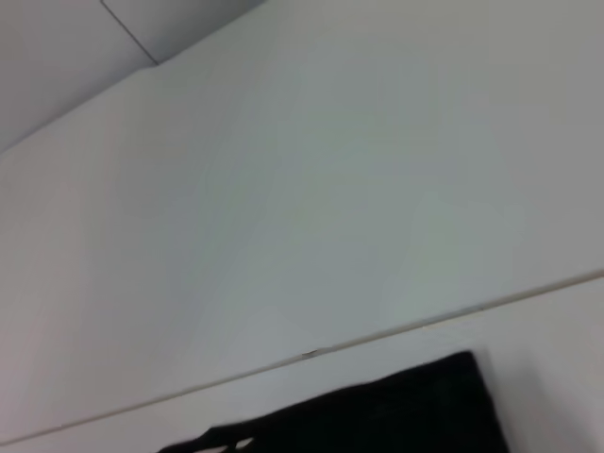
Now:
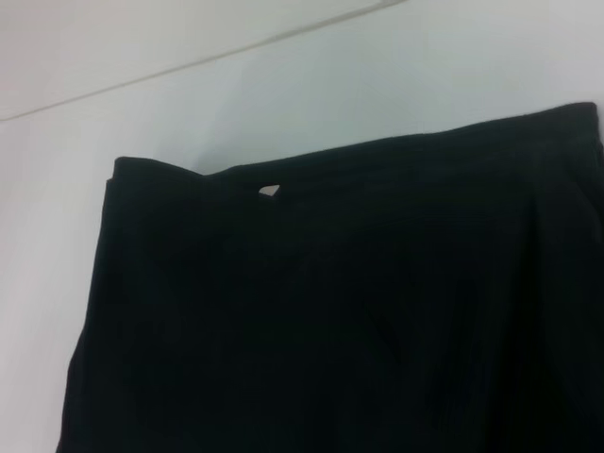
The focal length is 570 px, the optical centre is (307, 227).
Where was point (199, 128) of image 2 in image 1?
out of view
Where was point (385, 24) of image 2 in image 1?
[160, 412]
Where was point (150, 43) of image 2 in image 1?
[5, 412]
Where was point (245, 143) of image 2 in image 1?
out of view
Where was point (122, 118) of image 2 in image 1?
out of view
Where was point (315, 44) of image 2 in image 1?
[117, 425]
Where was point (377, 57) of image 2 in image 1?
[153, 439]
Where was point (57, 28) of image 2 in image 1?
out of view
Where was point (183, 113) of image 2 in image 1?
out of view
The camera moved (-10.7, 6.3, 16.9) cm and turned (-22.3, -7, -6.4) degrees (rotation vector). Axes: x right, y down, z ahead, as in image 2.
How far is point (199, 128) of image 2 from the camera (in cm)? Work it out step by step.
In image 1: out of view, so can't triangulate
Estimated depth ≈ 38.1 cm
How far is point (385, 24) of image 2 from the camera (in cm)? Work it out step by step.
In image 1: (160, 412)
Lens distortion: small
Without the rotation = (160, 412) rotated by (22.3, 7, 6.4) degrees = (231, 170)
Parallax in x = 231 - 385 = -154 px
Pixels from centre = 231 - 307 = -76 px
Depth = (focal length · move right - pixels from centre · move ahead) / parallax = (570 · (-10.7) - (-76) · 16.9) / (-154) = (-6099 - (-1284.4)) / (-154) = -4814.6 / (-154) = 31.3 cm
